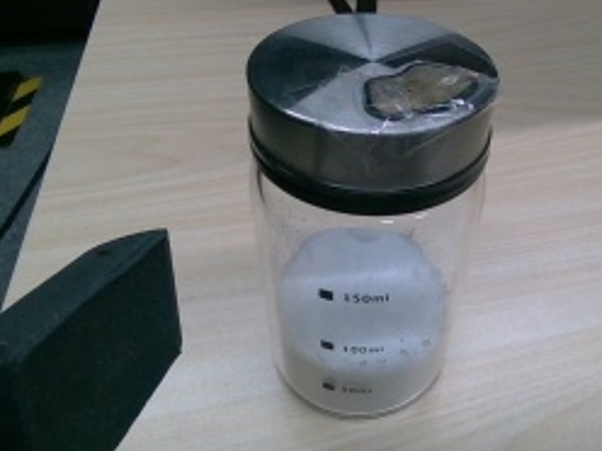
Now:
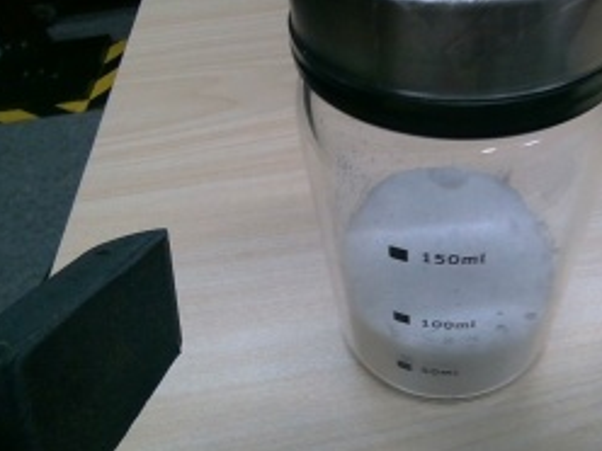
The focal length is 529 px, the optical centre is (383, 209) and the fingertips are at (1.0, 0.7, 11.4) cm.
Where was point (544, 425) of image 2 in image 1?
[440, 433]
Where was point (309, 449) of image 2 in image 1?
out of view
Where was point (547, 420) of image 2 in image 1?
[442, 429]
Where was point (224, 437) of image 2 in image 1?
out of view
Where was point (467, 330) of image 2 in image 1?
[377, 355]
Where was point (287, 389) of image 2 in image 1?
[227, 413]
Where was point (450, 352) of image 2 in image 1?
[365, 373]
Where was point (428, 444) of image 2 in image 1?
out of view
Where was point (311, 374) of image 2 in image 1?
[248, 400]
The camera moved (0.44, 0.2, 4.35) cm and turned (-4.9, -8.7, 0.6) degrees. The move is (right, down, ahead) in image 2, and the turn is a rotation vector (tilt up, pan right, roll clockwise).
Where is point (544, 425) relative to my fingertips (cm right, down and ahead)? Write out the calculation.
Same point in image 1: (440, 433)
Lens distortion: small
Without the rotation = (440, 433) rotated by (4.9, 8.7, -0.6) degrees = (522, 386)
Disparity in y = 386 - 425 = -39 px
Pixels from centre = 386 - 209 = 177 px
Depth = (focal length * move down - pixels from centre * move ahead) / disparity = (529 * 0.2 - 177 * 4.35) / (-39) = (105.8 - 769.95) / (-39) = -664.15 / (-39) = 17.0 cm
Right of the camera = (x - centre x) * depth / focal length = (544 - 383) * 17.0 / 529 = 5.2 cm
Down from the camera = (y - centre y) * depth / focal length = (425 - 209) * 17.0 / 529 = 6.9 cm
Offset = (right, down, depth) - fingertips = (5.2, 6.9, 17.0) - (1.0, 0.7, 11.4) = (4.2, 6.2, 5.6) cm
If I closed now, would that point be between the fingertips? no
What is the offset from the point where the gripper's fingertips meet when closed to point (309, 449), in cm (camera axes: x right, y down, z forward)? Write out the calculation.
Same point in image 1: out of view, so can't triangulate
Estimated depth: about 17.0 cm
Right of the camera = (x - centre x) * depth / focal length = (309 - 383) * 17.0 / 529 = -2.4 cm
Down from the camera = (y - centre y) * depth / focal length = (449 - 209) * 17.0 / 529 = 7.7 cm
Offset = (right, down, depth) - fingertips = (-2.4, 7.7, 17.0) - (1.0, 0.7, 11.4) = (-3.4, 7.0, 5.6) cm
If I closed now, would that point be between the fingertips? no
